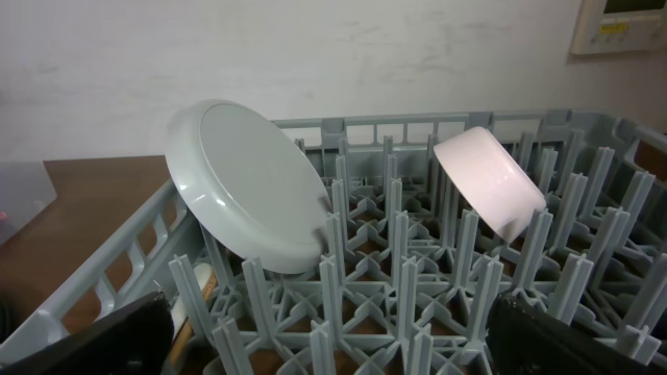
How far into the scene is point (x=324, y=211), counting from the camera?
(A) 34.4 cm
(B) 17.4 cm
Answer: (A) 34.4 cm
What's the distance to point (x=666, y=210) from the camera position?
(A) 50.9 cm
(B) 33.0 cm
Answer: (B) 33.0 cm
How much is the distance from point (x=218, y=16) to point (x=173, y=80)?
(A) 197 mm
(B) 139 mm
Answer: (B) 139 mm
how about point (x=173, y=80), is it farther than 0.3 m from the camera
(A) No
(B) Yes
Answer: (B) Yes
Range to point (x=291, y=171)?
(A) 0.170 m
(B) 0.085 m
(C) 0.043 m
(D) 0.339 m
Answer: (D) 0.339 m
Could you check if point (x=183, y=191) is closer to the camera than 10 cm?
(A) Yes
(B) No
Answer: (B) No
